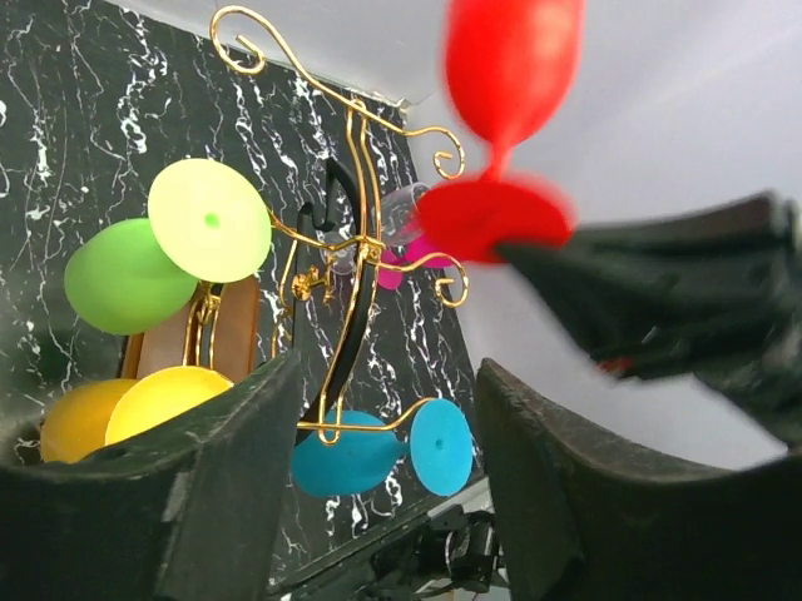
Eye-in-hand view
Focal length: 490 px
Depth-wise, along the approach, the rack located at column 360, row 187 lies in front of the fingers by 21.1 cm.
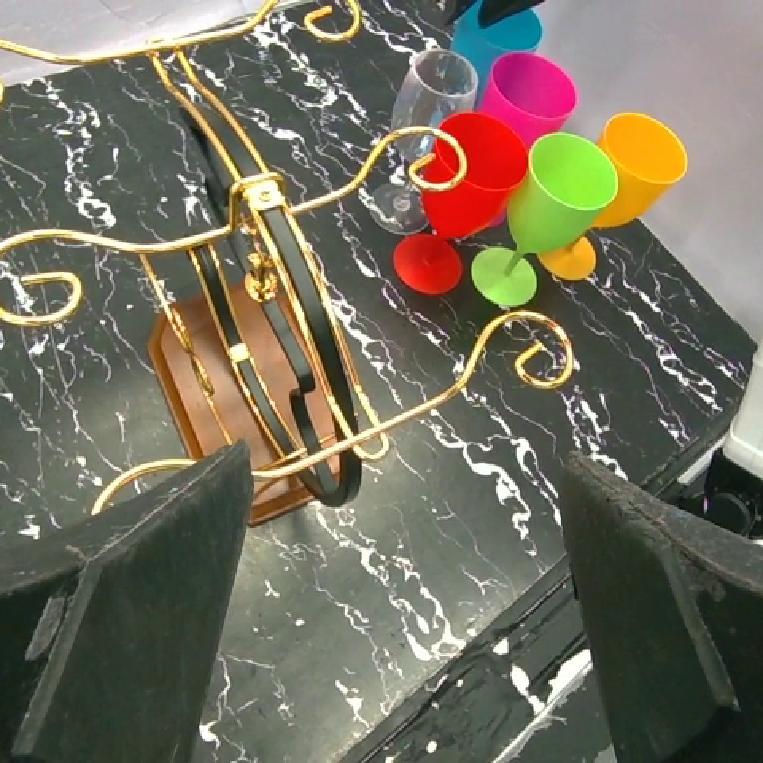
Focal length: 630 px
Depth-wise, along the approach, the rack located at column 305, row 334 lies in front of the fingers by 12.0 cm.
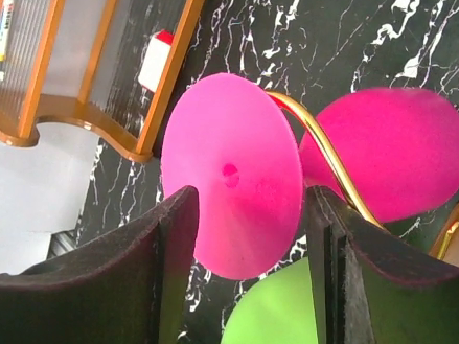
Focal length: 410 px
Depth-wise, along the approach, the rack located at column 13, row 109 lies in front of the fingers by 26.2 cm.
